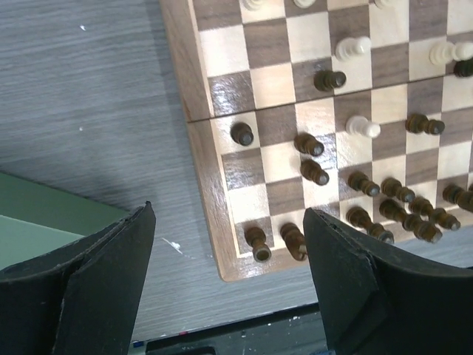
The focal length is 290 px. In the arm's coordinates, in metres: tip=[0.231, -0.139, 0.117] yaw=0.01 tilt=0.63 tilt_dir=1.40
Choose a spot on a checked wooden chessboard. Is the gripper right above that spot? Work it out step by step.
Checked wooden chessboard: pixel (247, 64)
Going straight down, the gripper lands at: (218, 176)
Gap right in the picture ≈ 0.021 m
Gap up in the picture ≈ 0.082 m
Picture right, in the arm's axes = (cos(yaw), sin(yaw)) = (cos(0.01), sin(0.01)) = (1.000, 0.010)
Picture up, in the arm's axes = (-sin(yaw), cos(yaw)) = (-0.010, 1.000)
Move = gap right × picture right + gap up × picture up = 0.021 × (1.000, 0.010) + 0.082 × (-0.010, 1.000) = (0.020, 0.082) m
Target = tip + move = (0.231, -0.139) + (0.020, 0.082) = (0.251, -0.057) m
Distance to move = √(0.020² + 0.082²) = 0.084 m
Lined up (within 0.02 m)? 0.084 ≥ 0.02, so no
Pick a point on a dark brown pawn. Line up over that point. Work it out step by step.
Dark brown pawn: pixel (311, 170)
Going straight down, the gripper lands at: (218, 176)
Gap right in the picture ≈ 0.070 m
Gap up in the picture ≈ 0.006 m
Picture right, in the arm's axes = (cos(yaw), sin(yaw)) = (cos(0.01), sin(0.01)) = (1.000, 0.010)
Picture up, in the arm's axes = (-sin(yaw), cos(yaw)) = (-0.010, 1.000)
Move = gap right × picture right + gap up × picture up = 0.070 × (1.000, 0.010) + 0.006 × (-0.010, 1.000) = (0.070, 0.007) m
Target = tip + move = (0.231, -0.139) + (0.070, 0.007) = (0.301, -0.132) m
Distance to move = √(0.070² + 0.007²) = 0.070 m
Lined up already (within 0.02 m)? 0.070 ≥ 0.02, so no
